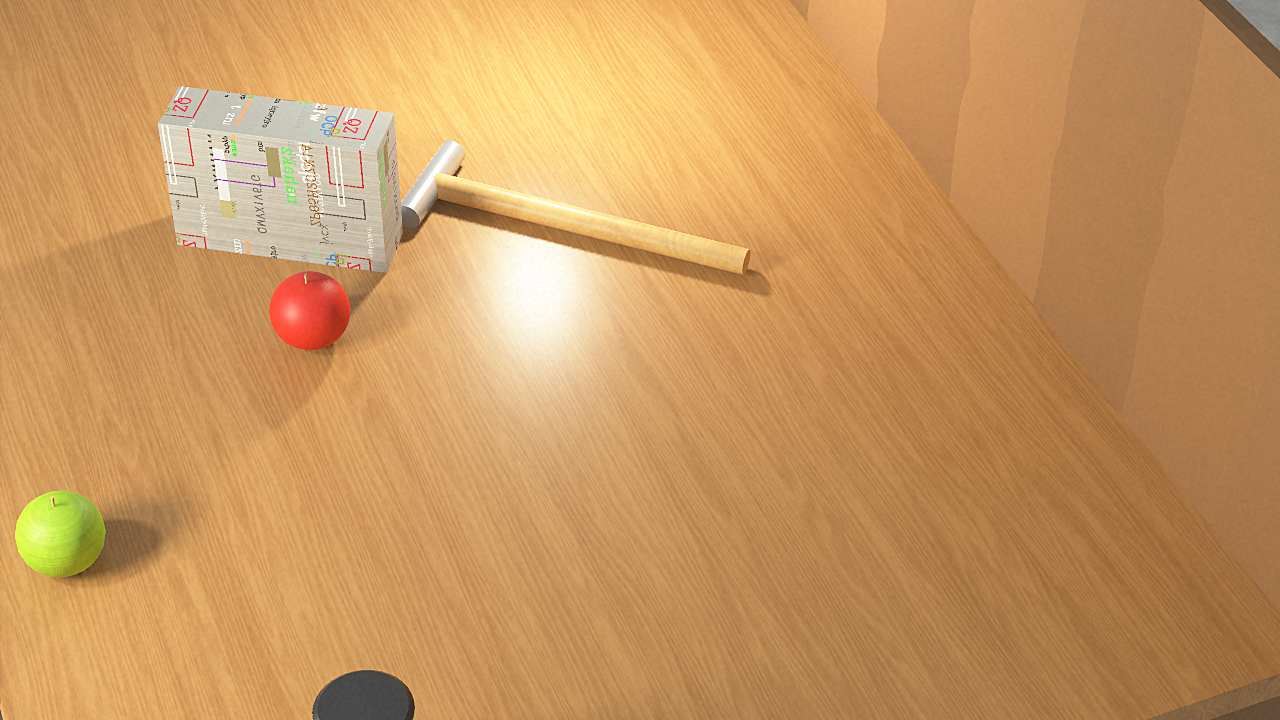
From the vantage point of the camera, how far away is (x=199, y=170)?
214.1cm

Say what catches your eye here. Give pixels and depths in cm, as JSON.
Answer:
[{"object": "box", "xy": [282, 178], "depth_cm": 212.8}]

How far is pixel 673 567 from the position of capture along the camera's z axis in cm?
191.8

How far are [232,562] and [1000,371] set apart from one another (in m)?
0.708

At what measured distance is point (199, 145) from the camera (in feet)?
6.955

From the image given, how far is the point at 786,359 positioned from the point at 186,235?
1.923ft

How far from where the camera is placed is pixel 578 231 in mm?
2218

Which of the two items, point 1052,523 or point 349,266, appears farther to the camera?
point 349,266

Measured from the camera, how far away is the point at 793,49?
245.9 centimetres

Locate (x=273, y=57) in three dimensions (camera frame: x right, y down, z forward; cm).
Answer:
(-38.7, -31.9, 243.7)

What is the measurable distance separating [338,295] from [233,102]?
21.7 centimetres

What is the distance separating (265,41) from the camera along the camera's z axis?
2.458 m

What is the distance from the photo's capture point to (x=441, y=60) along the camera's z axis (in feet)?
7.994

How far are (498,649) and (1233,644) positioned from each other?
0.593 metres

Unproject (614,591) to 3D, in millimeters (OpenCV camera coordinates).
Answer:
(-21, 190, 1898)

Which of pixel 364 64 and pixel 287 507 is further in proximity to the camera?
pixel 364 64

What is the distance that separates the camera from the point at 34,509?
187.0 cm

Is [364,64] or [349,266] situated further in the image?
[364,64]
